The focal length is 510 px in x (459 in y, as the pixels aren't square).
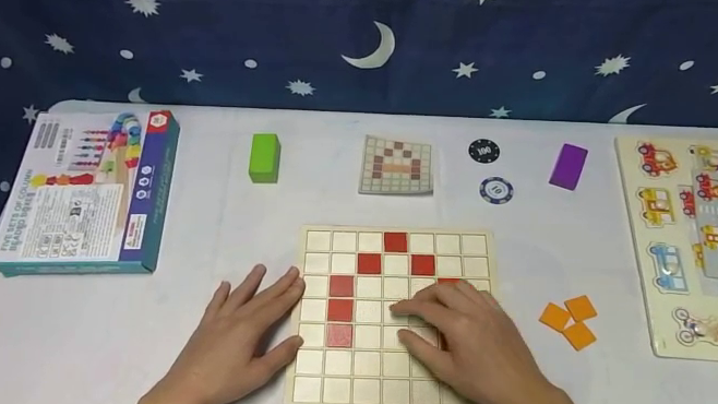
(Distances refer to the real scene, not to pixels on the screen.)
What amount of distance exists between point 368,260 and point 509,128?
10.92 inches

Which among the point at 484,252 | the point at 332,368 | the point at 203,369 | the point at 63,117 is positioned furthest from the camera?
the point at 63,117

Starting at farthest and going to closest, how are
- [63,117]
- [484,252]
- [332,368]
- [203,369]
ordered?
1. [63,117]
2. [484,252]
3. [332,368]
4. [203,369]

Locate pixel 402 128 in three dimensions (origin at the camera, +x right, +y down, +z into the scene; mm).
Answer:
(56, -106, 665)

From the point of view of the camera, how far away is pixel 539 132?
671 millimetres

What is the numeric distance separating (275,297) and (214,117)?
0.304 metres

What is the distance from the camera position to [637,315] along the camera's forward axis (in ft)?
1.773

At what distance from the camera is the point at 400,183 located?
625 millimetres

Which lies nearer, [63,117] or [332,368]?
[332,368]

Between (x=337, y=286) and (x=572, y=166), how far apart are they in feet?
1.080

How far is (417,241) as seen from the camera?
586mm

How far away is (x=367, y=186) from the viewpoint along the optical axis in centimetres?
62.4

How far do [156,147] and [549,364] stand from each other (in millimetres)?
519

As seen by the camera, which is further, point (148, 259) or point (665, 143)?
point (665, 143)

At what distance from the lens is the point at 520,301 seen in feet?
1.807

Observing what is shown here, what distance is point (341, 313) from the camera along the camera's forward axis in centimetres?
54.2

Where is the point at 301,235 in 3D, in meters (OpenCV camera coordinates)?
(-0.066, 0.044, 0.589)

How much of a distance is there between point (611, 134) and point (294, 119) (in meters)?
0.409

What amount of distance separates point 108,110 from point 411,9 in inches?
15.85

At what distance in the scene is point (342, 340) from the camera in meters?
0.524

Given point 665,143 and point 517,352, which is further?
point 665,143

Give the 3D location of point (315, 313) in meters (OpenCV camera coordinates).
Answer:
(-0.047, 0.133, 0.543)

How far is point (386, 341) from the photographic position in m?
0.529
